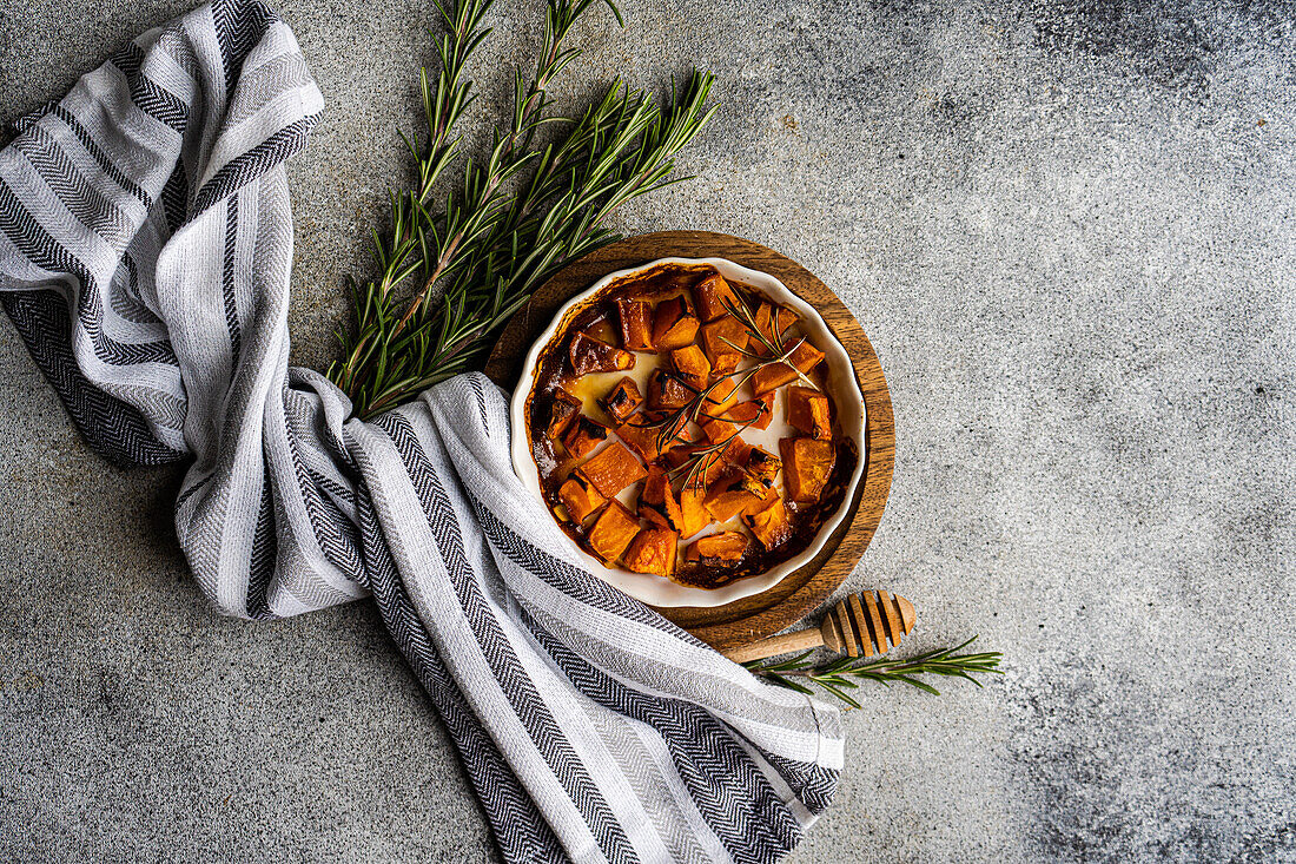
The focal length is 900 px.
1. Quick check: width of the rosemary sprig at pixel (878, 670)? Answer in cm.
Roughly 2.9 centimetres.
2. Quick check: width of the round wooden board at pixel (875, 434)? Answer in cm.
Roughly 22.0 centimetres.
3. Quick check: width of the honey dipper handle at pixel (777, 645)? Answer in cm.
Roughly 1.0 centimetres.
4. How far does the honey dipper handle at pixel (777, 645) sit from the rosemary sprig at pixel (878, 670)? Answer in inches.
Somewhere around 2.8 inches.
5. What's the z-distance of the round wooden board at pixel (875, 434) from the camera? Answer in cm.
The depth is 49.7 centimetres.
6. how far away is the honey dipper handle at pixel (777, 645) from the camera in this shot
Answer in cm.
The honey dipper handle at pixel (777, 645) sits about 50.4 centimetres away.
